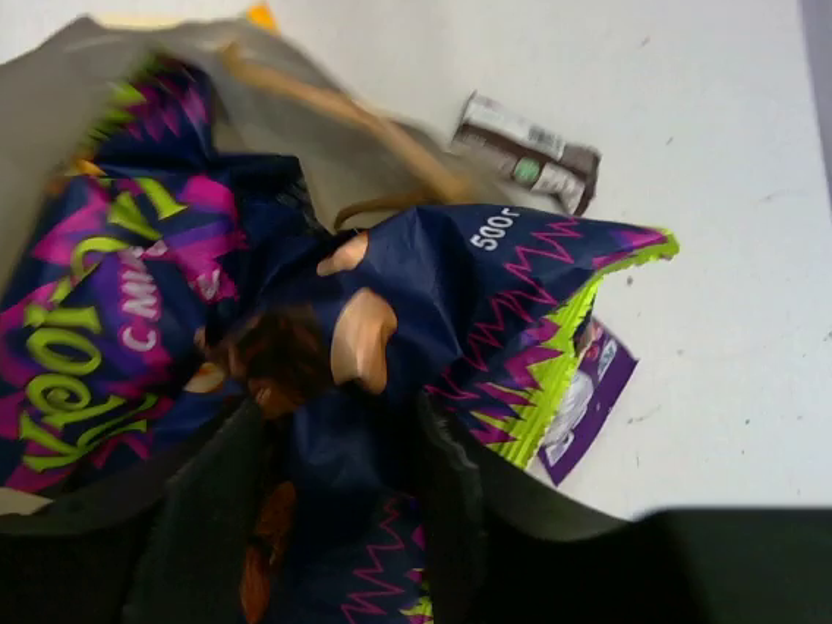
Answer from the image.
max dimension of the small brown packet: 118 mm
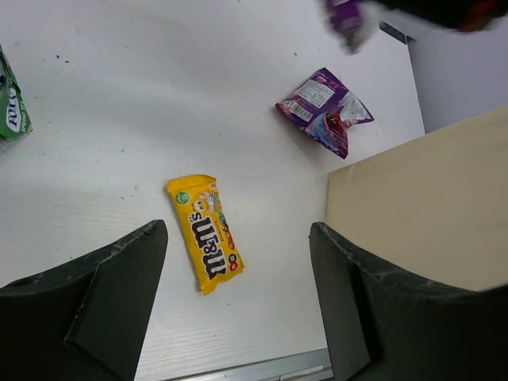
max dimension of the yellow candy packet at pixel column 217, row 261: 133 mm
